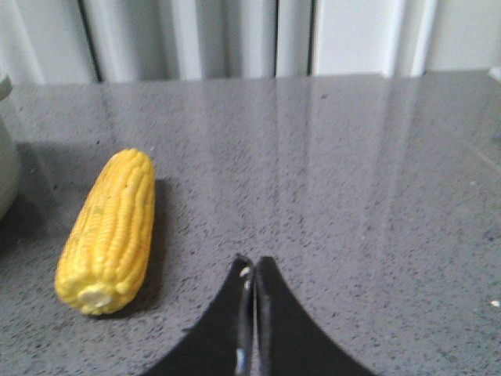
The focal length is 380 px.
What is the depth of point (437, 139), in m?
0.451
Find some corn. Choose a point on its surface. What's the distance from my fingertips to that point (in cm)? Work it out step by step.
Where the fingertips would meet: pixel (255, 283), depth: about 11.7 cm
Corn: pixel (103, 262), depth: about 22.0 cm
Ahead = object depth - fingertip depth = 22.0 - 11.7 = 10.3 cm
Right of the fingertips: about -8.6 cm
Down from the fingertips: about 1.5 cm
Straight-line distance = sqrt(ahead^2 + right^2 + down^2) = sqrt(10.3^2 + (-8.6)^2 + 1.5^2) = 13.5 cm
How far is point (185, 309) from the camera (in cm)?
24.5
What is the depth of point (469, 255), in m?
0.285
